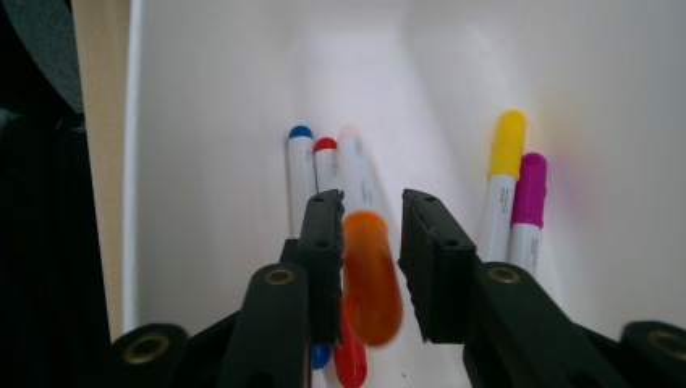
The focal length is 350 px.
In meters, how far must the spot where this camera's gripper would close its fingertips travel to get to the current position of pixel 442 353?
0.13

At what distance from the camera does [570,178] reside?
19.7 cm

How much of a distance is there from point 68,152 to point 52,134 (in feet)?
0.09

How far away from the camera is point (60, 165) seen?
0.29 metres

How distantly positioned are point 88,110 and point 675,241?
32.6 centimetres

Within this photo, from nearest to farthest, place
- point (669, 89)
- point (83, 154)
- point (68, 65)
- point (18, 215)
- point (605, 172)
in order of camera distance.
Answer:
point (669, 89), point (605, 172), point (18, 215), point (83, 154), point (68, 65)

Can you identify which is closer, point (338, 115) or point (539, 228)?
point (539, 228)

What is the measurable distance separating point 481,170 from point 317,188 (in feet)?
0.34

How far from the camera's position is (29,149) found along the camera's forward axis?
29.1 centimetres

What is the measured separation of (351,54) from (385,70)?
2.5cm

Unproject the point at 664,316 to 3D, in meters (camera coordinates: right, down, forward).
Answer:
(0.141, 0.054, 0.153)

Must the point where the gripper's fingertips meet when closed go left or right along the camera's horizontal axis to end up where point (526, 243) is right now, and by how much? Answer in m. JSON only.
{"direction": "right", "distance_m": 0.092}

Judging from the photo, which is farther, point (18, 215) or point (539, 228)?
point (18, 215)

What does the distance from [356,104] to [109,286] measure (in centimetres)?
18.5

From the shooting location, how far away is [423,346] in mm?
197

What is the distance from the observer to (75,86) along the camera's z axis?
0.97m

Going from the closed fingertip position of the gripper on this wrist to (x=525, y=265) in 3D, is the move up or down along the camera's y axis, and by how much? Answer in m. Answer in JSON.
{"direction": "down", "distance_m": 0.032}

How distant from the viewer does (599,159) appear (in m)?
0.18

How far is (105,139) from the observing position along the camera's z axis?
0.735 feet

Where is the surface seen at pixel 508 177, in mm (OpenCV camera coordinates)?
(95, -10, 200)

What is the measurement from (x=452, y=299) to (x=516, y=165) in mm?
159

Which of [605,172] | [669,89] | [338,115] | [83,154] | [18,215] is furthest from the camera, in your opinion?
[83,154]

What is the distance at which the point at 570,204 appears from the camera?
7.76 inches

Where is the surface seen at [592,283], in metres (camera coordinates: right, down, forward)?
(0.133, 0.048, 0.185)

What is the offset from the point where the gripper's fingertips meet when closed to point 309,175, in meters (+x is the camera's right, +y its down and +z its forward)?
(-0.028, -0.017, 0.091)

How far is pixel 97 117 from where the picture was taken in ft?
0.75

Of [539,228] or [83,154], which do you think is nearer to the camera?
[539,228]
